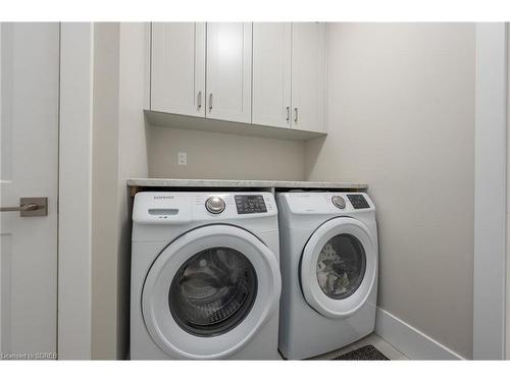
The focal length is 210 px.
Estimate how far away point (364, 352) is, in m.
1.061
